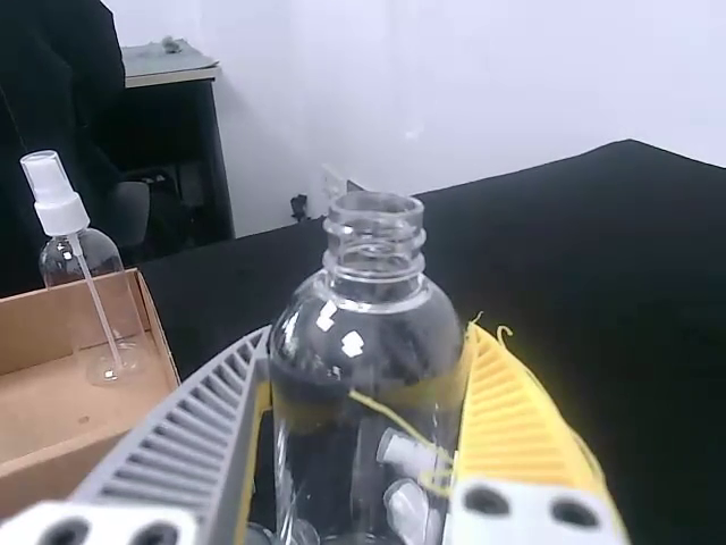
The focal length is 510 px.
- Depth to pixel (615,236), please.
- Roughly 505 mm.
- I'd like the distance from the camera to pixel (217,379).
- Roughly 106 mm.
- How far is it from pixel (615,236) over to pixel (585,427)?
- Roughly 275 mm.
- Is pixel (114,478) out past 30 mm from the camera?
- Yes.
